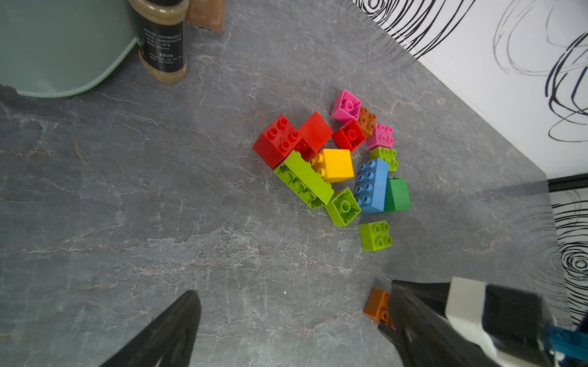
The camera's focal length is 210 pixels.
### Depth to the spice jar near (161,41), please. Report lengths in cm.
around 16.0 cm

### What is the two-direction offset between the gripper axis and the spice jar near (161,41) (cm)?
left: 10.2 cm, then up: 10.9 cm

